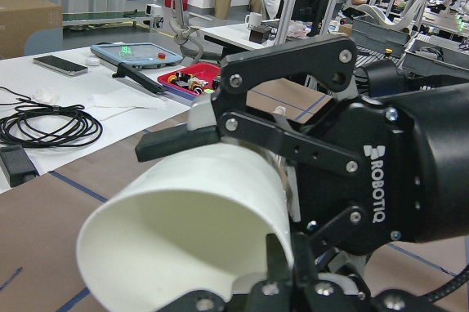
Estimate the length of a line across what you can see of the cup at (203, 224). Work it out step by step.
Real span ≈ 8.3 cm
Edges: (77, 246), (286, 211)
Span in pixels = √((286 - 77)² + (246 - 211)²) = 212 px
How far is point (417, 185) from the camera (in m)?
0.165
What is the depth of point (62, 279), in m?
0.481
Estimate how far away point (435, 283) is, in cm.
63.4
